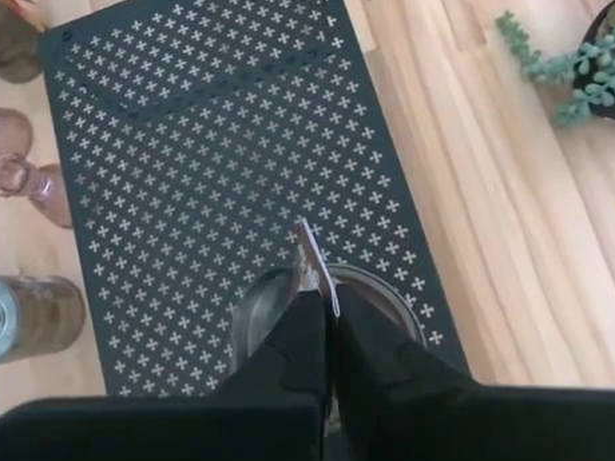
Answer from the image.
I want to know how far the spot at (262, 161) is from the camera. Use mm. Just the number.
277
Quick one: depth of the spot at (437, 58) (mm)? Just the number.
421
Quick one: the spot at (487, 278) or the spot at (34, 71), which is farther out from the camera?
spot at (34, 71)
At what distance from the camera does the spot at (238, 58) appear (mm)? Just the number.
291
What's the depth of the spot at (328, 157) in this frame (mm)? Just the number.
272
